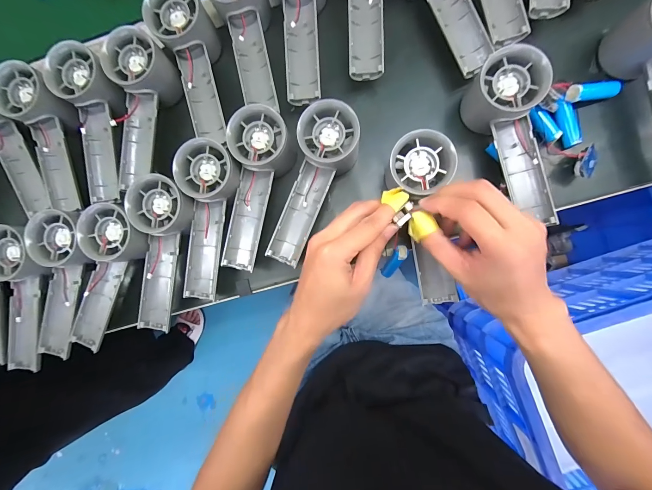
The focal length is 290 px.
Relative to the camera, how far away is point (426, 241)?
24.2 cm

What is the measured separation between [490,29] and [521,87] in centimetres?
6.8

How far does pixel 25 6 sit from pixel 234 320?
96.5 centimetres

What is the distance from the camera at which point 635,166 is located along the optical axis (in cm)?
29.1

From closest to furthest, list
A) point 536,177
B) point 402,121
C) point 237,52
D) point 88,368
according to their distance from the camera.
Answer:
1. point 536,177
2. point 237,52
3. point 402,121
4. point 88,368

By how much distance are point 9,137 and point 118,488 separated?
1.296 m

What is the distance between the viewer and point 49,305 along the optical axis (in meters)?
0.310

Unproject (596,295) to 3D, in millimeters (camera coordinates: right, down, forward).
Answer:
(451, 84, 480)

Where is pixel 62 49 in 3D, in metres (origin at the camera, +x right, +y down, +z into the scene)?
(-0.259, -0.192, 0.282)

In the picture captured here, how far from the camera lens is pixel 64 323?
1.012 ft

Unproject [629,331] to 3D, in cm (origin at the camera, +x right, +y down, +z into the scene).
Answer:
(69.2, 19.8, 65.6)

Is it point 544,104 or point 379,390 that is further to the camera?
point 379,390

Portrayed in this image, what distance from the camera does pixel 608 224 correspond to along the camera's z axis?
2.474 feet

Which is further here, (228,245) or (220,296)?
(220,296)

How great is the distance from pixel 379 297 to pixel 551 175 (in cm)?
27.0

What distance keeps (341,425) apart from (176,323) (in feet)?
2.874

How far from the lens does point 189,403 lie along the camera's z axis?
1.052 meters

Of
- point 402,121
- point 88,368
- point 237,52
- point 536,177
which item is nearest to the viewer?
point 536,177

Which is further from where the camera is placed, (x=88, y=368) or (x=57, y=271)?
(x=88, y=368)

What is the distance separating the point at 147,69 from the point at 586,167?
43.9 centimetres

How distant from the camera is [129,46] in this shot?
0.289m

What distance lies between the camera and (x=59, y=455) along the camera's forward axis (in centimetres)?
100.5

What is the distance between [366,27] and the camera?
293 mm
